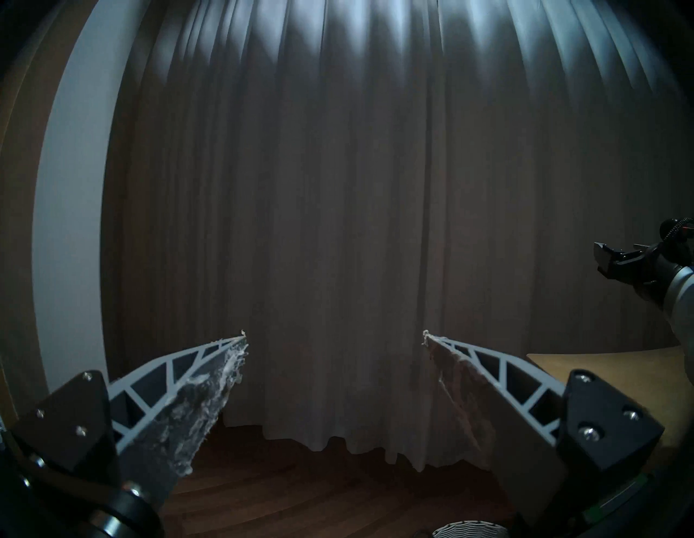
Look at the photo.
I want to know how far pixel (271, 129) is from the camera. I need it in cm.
123.1 centimetres

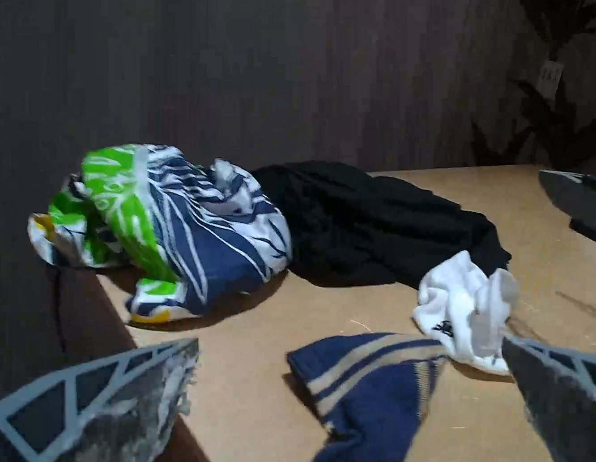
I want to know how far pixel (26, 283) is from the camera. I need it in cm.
99.1 centimetres

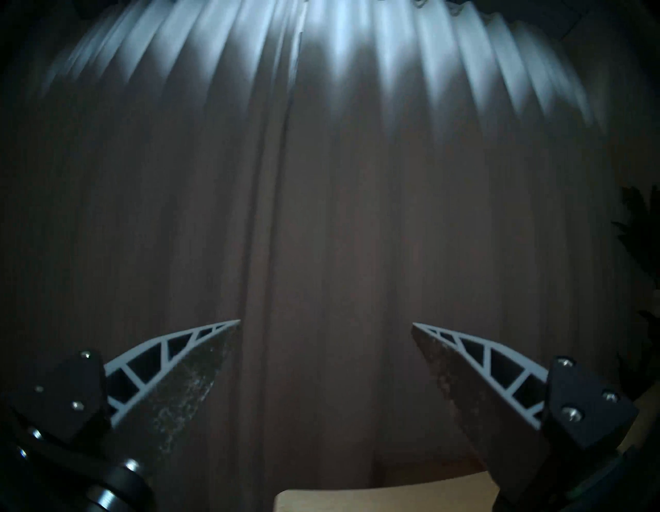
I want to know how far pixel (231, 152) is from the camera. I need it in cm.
93.7 centimetres

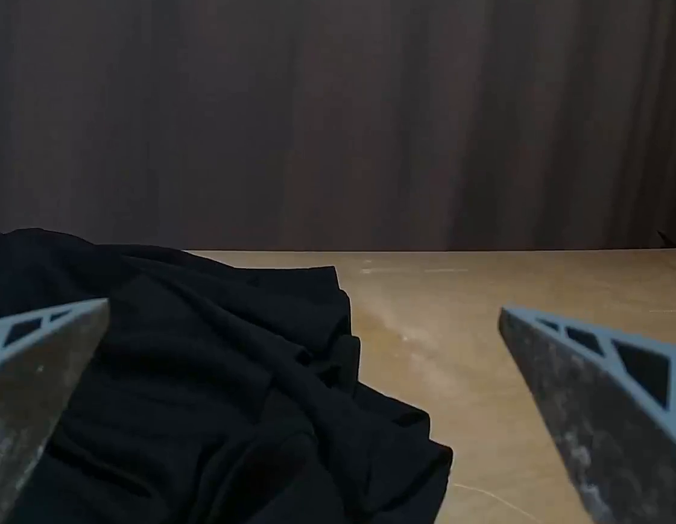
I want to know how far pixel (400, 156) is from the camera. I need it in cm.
113.9 centimetres

